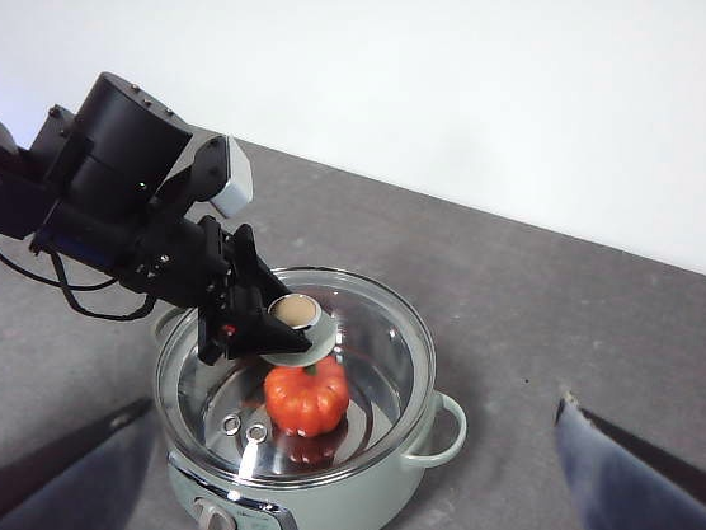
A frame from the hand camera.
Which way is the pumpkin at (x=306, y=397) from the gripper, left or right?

left

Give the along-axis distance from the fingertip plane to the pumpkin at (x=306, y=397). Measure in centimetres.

32.6

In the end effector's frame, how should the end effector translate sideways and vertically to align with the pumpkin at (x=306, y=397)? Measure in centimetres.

left 4.5, then down 18.8

